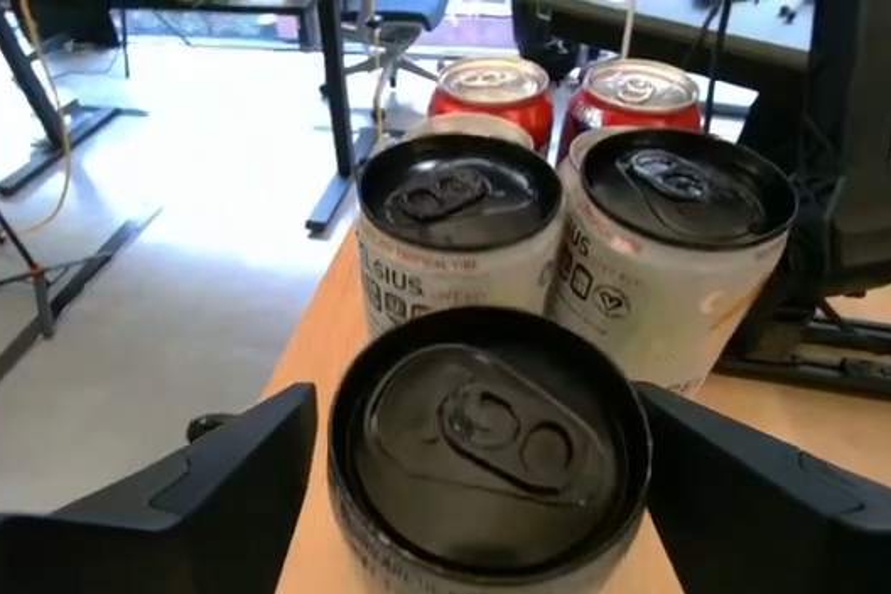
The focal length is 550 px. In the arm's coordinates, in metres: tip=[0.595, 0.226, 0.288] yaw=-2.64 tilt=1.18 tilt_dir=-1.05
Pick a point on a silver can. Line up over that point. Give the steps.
Silver can: pixel (486, 448)
Spot straight below the gripper: (463, 404)
Gap right in the picture ≈ 0.003 m
Gap up in the picture ≈ -0.018 m
Picture right, in the arm's axes = (cos(yaw), sin(yaw)) = (cos(-2.64), sin(-2.64)) = (-0.877, -0.481)
Picture up, in the arm's axes = (-sin(yaw), cos(yaw)) = (0.481, -0.877)
Move = gap right * picture right + gap up * picture up = 0.003 * (-0.877, -0.481) + (-0.018) * (0.481, -0.877) = (-0.011, 0.014) m
Target = tip + move = (0.595, 0.226) + (-0.011, 0.014) = (0.584, 0.240) m
Length of the move = sqrt((-0.011)^2 + 0.014^2) = 0.018 m
Lined up before the move (within 0.02 m)? 0.018 < 0.02, so yes
